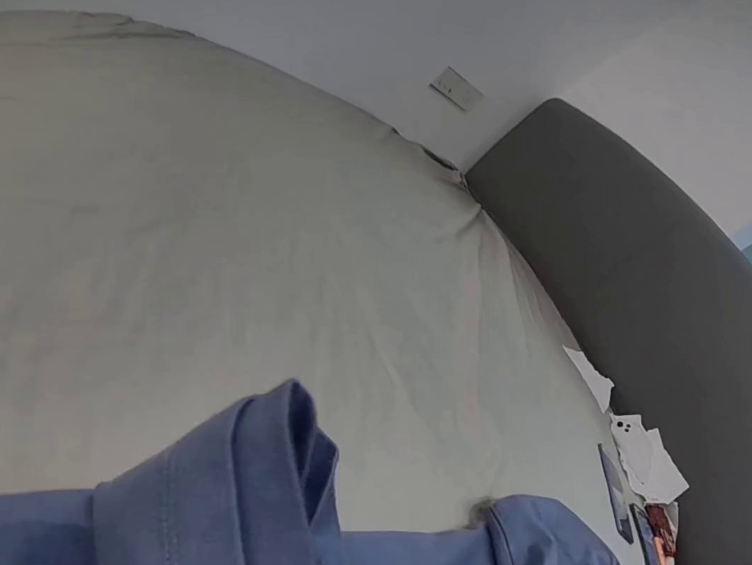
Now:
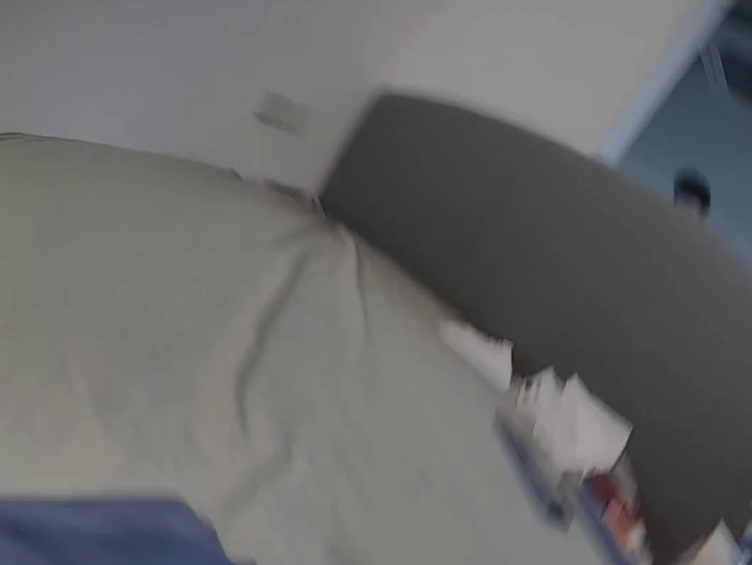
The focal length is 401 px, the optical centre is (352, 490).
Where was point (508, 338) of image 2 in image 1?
[610, 378]
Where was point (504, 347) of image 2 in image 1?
[606, 383]
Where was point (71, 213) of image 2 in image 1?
[313, 169]
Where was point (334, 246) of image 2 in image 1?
[498, 252]
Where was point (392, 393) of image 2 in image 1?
[553, 423]
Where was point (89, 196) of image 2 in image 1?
[315, 148]
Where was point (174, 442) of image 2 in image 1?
[466, 446]
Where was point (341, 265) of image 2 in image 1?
[508, 278]
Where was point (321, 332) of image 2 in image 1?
[513, 358]
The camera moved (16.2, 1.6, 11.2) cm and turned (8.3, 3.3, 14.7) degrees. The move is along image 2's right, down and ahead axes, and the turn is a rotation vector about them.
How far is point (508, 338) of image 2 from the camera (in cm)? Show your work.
Match in image 1: (610, 378)
Lens distortion: too large to triangulate
Depth ≈ 74.4 cm
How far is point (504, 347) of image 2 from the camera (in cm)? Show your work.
Match in image 1: (606, 383)
Lens distortion: too large to triangulate
Depth ≈ 71.1 cm
